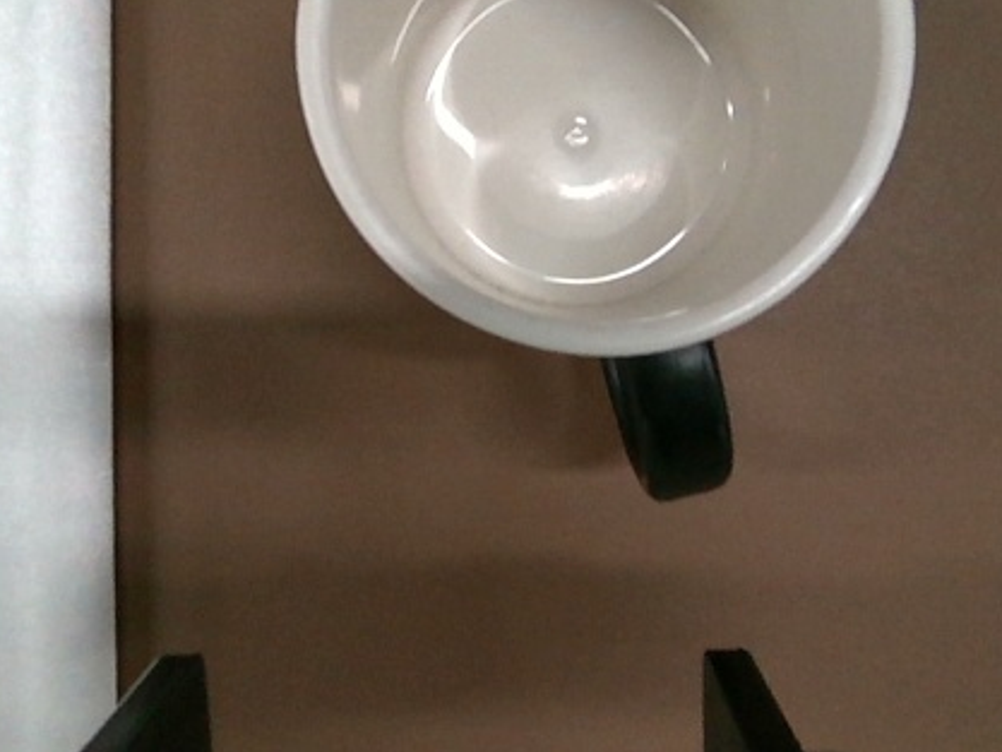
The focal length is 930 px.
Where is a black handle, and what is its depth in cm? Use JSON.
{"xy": [669, 392], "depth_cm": 17.5}
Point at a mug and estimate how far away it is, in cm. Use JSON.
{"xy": [604, 42], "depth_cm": 22.3}
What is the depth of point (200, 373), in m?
0.233
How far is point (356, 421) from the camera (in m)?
0.233
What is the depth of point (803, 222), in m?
0.148
